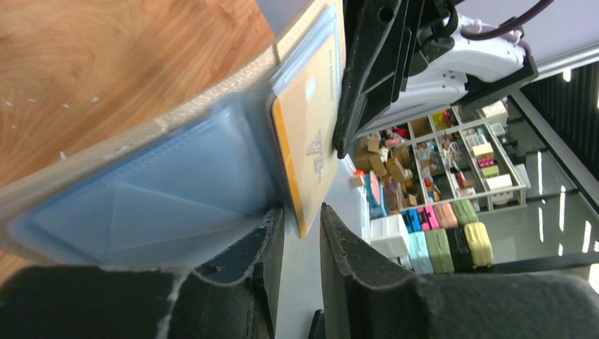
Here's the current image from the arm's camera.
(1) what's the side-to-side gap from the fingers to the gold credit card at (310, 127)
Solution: 0.4cm to the right
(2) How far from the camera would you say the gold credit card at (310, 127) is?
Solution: approximately 13.6cm
